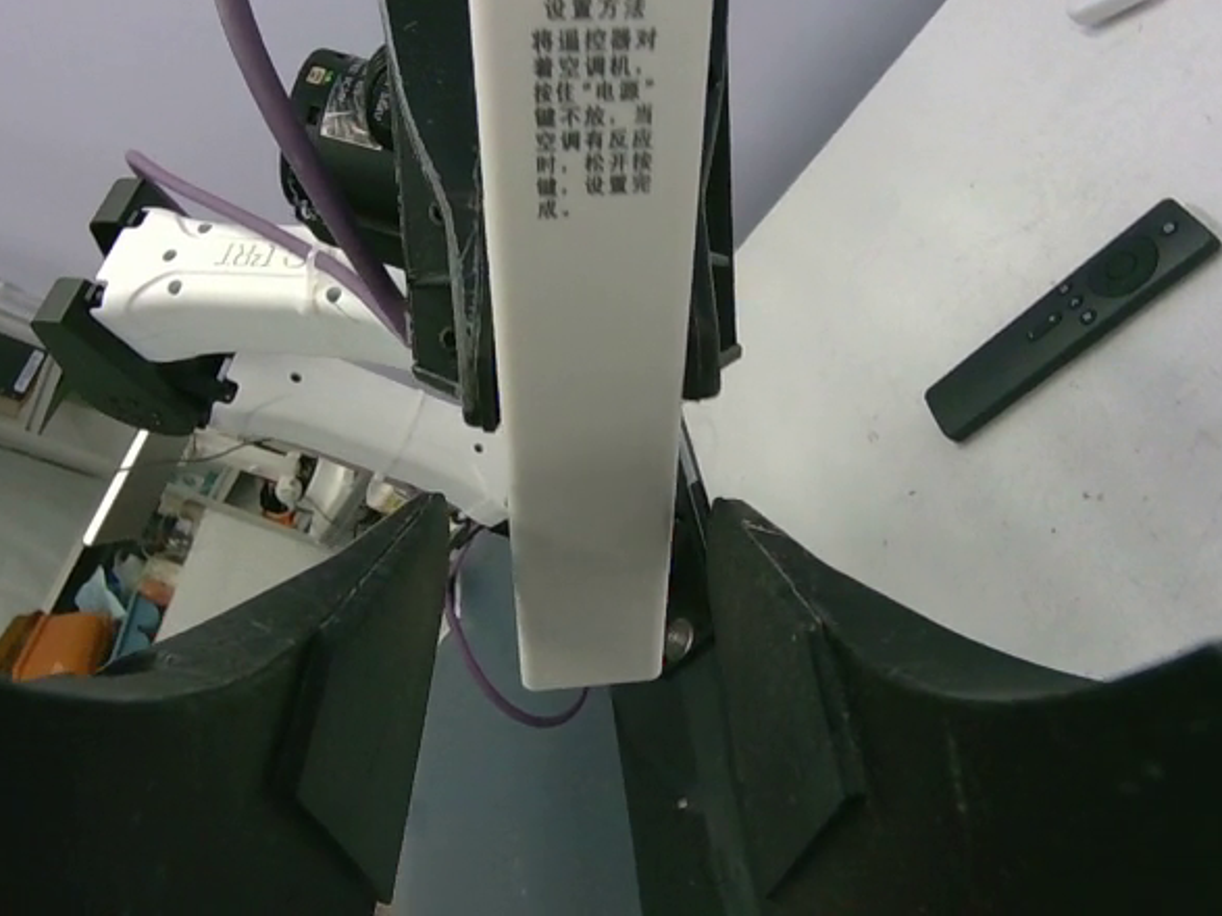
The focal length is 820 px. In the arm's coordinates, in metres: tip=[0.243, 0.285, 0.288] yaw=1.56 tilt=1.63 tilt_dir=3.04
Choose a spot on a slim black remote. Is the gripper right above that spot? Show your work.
Slim black remote: at (1166, 240)
Spot straight below the gripper: (574, 516)
Error right in the image ≈ 0.091 m
Error up in the image ≈ 0.232 m
Image right, in the arm's axes = (cos(yaw), sin(yaw)) = (cos(1.56), sin(1.56)) = (0.011, 1.000)
Image up, in the arm's axes = (-sin(yaw), cos(yaw)) = (-1.000, 0.011)
Move = error right · image right + error up · image up = 0.091 · (0.011, 1.000) + 0.232 · (-1.000, 0.011) = (-0.231, 0.094) m
New position = tip + move = (0.243, 0.285) + (-0.231, 0.094) = (0.012, 0.379) m
Distance to move = √((-0.231)² + 0.094²) = 0.249 m
Lined up (within 0.02 m)? 0.249 ≥ 0.02, so no
